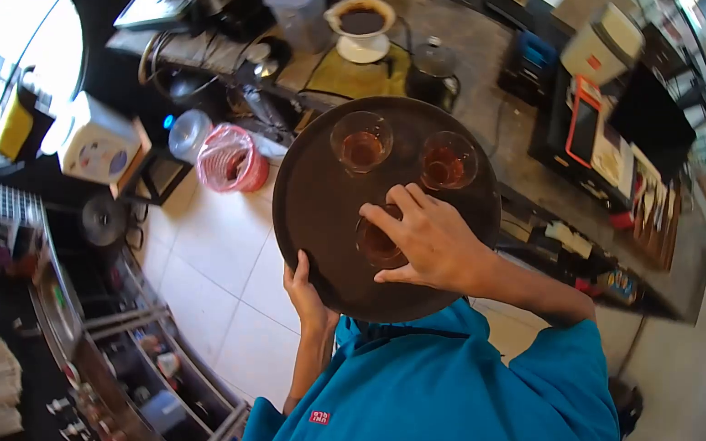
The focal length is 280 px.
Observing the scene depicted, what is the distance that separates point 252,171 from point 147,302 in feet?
4.104

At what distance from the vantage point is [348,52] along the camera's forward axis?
0.509 m

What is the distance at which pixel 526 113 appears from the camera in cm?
56.5

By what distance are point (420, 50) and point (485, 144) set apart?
25.8 centimetres

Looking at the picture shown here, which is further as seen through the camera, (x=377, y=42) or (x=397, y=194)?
(x=377, y=42)

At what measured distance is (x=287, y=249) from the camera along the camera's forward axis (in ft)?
1.327

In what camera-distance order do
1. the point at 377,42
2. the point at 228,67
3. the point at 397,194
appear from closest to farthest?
1. the point at 397,194
2. the point at 377,42
3. the point at 228,67

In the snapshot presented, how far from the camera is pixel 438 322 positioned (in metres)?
0.483

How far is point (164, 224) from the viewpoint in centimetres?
161.7

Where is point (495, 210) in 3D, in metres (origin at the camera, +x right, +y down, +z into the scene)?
(0.220, -0.014, 0.392)

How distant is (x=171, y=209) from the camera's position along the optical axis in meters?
1.616

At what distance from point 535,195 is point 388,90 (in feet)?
1.404

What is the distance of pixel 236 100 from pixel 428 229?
165.7 centimetres

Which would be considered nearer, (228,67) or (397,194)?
(397,194)

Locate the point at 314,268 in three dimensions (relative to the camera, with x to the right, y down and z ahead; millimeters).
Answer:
(-57, 72, 412)

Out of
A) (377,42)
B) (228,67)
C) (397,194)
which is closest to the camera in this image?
(397,194)

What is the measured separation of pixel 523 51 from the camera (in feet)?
1.643

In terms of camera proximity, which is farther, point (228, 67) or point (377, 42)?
point (228, 67)

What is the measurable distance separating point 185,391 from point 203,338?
39.9 centimetres

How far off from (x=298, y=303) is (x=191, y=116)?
4.364 ft

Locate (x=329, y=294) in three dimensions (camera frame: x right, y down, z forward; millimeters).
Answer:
(-35, 109, 405)

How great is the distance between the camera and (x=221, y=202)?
5.339ft

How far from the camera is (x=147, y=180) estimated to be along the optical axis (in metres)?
1.573
